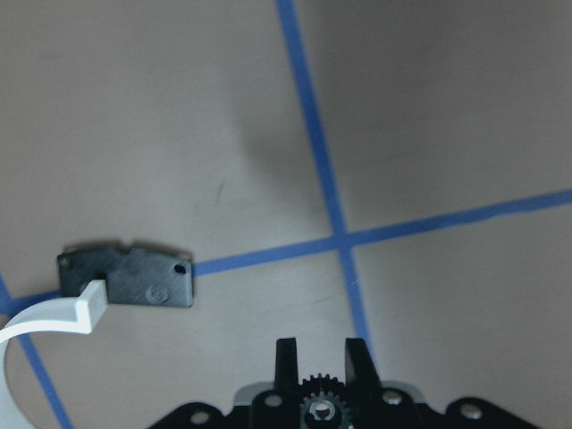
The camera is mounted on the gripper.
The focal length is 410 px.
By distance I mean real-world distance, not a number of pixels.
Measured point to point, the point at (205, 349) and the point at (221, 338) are 15 mm apart.
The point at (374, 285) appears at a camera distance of 280 mm.
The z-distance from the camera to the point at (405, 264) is 276 mm.
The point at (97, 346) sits 292 mm from the camera.
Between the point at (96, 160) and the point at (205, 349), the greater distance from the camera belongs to the point at (205, 349).
